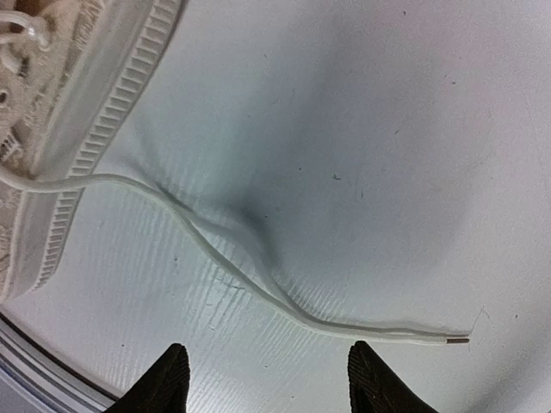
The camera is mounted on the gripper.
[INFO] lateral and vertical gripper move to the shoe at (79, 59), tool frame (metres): left: 0.075, then up: 0.099
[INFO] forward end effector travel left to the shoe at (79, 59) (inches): 1.7
